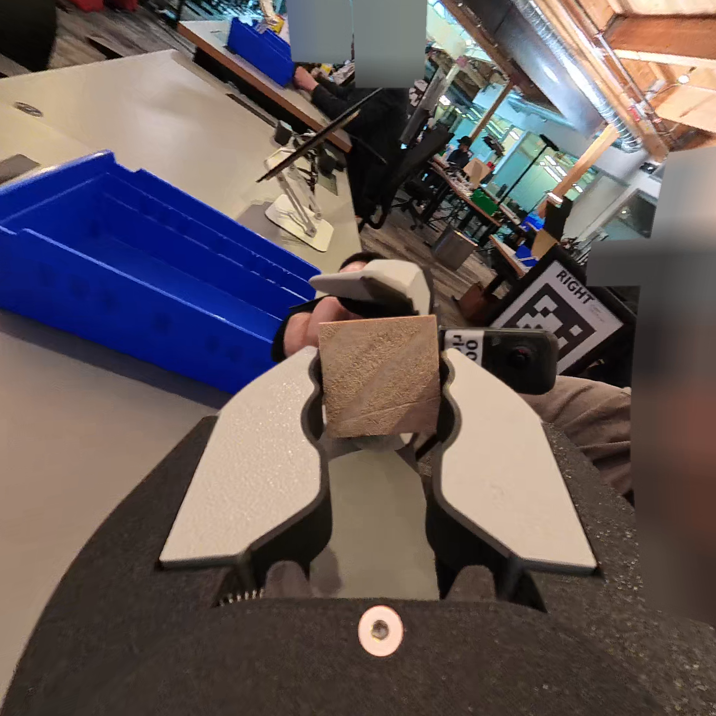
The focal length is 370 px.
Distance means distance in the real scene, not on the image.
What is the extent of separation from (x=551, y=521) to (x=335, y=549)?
13.53 inches

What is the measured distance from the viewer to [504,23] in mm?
5003

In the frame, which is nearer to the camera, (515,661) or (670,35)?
(515,661)

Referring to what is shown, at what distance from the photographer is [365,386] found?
0.388 ft

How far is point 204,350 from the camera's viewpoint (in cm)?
38.5

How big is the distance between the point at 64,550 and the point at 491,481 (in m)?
0.312

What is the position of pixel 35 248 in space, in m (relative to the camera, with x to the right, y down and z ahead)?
(-0.254, -0.086, 0.315)

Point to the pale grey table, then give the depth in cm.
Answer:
[43, 434], 30.5 cm

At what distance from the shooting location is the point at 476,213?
4397 mm

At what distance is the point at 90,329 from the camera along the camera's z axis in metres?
0.372

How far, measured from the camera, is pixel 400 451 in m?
0.525

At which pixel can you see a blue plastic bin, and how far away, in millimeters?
(137, 264), 498 millimeters

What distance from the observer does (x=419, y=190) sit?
462.7cm

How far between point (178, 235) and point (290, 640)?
550 mm

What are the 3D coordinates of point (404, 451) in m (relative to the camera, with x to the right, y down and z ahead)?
(0.070, 0.139, 0.528)

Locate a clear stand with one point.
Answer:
[300, 217]

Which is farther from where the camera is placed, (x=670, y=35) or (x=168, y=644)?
(x=670, y=35)

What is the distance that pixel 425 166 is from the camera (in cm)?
481.1

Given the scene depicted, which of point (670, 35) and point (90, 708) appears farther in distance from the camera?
point (670, 35)

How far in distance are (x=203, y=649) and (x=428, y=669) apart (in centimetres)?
2.9
